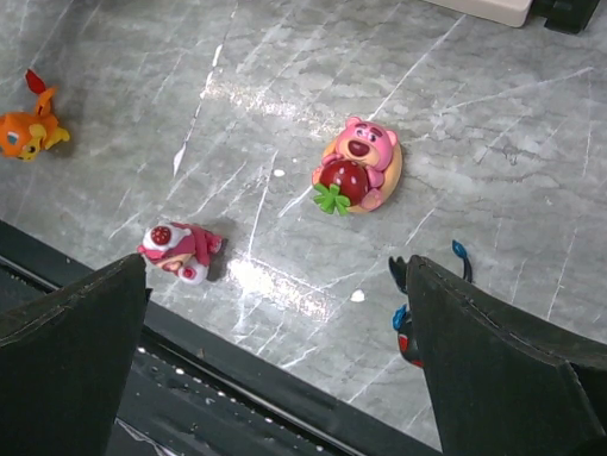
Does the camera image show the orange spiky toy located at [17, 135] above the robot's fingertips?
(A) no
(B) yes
B
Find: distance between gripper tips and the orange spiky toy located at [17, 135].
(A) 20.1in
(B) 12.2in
B
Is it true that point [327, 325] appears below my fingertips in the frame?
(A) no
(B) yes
B
